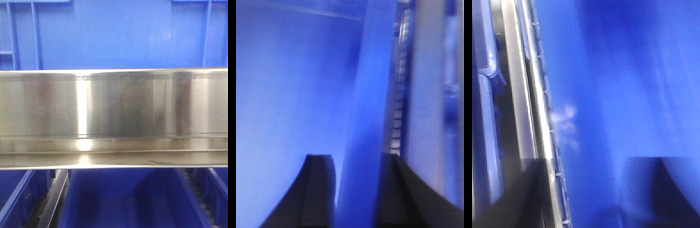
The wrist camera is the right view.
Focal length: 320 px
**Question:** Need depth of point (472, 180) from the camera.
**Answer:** I'd estimate 236 millimeters.

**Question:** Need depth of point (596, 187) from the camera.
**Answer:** I'd estimate 120 millimeters.

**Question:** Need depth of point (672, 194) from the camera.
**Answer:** I'd estimate 96 millimeters.

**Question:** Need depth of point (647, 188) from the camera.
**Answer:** I'd estimate 110 millimeters.

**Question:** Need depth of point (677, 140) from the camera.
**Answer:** I'd estimate 266 millimeters.

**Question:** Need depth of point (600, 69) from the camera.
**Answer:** I'd estimate 295 millimeters.

